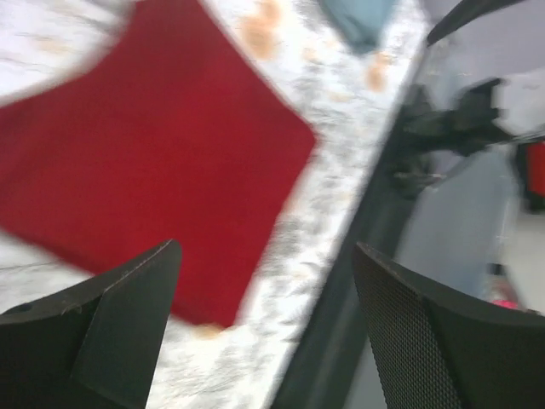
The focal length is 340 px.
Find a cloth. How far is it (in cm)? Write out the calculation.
Position in the image: (167, 144)
Opposite edges: (50, 91), (282, 204)
Apparent span = sqrt((282 - 50)^2 + (204 - 91)^2) = 258 px
Real span: about 20.8 cm
Distance from the camera = focal length * real span / apparent span = 340 * 20.8 / 258 = 27.4 cm
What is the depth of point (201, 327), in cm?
30.3
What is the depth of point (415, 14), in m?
0.58
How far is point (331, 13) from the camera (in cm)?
42.6
